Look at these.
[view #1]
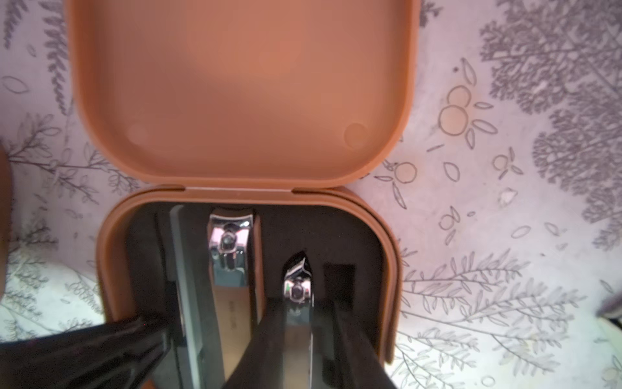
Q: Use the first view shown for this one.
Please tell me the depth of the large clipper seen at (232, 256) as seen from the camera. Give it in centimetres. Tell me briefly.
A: Estimated at 8.4 centimeters.
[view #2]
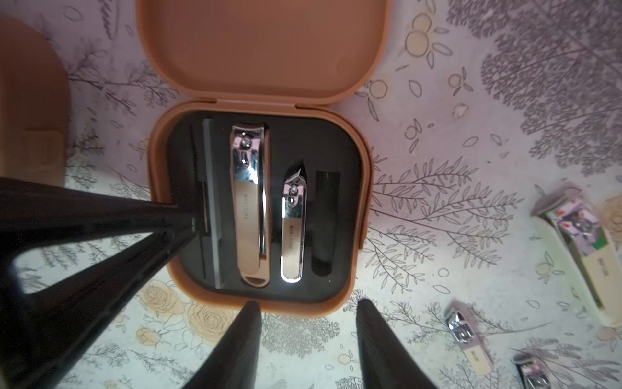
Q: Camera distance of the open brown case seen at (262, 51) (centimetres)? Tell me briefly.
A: About 9.9 centimeters from the camera.
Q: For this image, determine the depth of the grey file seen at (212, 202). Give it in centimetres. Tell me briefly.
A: 11.6 centimeters, roughly.
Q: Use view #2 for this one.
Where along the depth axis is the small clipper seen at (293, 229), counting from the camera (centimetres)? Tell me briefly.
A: I'd say 11.8 centimeters.
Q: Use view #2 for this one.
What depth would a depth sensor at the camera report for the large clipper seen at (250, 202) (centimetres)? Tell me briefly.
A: It's roughly 11.2 centimeters from the lens.
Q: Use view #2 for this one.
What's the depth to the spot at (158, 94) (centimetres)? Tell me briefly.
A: That's 11.7 centimeters.
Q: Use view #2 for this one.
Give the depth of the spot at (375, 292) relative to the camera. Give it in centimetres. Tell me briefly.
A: Somewhere near 14.1 centimeters.
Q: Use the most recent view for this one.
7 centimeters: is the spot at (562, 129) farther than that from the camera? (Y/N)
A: Y
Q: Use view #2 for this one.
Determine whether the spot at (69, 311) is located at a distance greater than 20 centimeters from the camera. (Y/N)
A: N
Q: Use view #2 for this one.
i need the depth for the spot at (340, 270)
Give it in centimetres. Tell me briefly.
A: That's 12.7 centimeters.
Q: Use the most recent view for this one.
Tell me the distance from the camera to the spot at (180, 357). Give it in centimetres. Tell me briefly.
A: About 17.2 centimeters from the camera.
